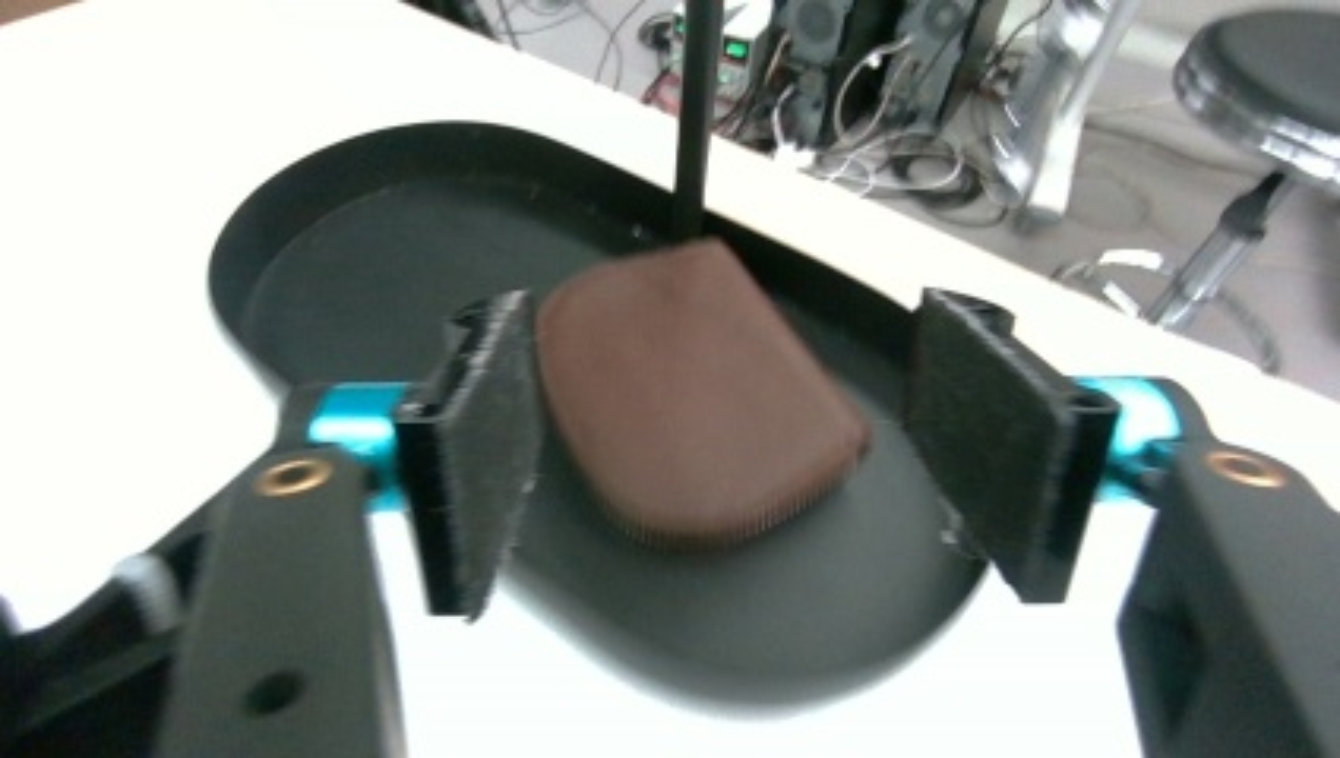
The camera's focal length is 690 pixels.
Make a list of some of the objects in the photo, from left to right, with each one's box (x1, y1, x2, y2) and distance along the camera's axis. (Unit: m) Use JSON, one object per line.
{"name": "black oval tray", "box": [209, 123, 983, 704], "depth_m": 0.281}
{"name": "brown sponge", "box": [537, 240, 869, 546], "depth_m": 0.208}
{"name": "black pole", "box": [670, 0, 724, 243], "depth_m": 0.206}
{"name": "black speaker", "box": [898, 0, 1005, 129], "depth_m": 1.383}
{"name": "black round stool", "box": [1141, 9, 1340, 373], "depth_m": 0.649}

